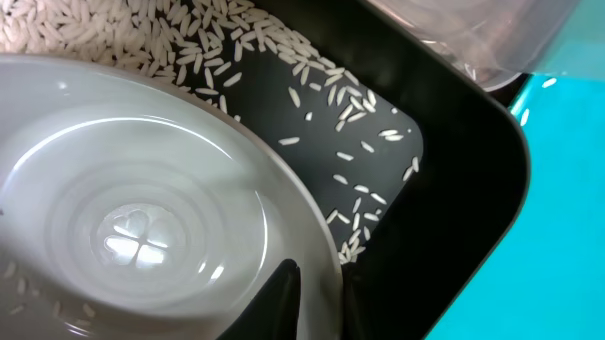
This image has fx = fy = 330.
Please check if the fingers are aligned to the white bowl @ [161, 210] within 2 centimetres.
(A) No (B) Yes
A
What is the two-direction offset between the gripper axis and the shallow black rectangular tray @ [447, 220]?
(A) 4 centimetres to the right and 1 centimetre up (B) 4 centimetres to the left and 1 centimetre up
A
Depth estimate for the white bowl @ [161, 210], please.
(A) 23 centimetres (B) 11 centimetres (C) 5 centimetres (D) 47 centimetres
B
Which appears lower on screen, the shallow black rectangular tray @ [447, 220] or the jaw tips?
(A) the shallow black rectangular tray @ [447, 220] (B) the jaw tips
B
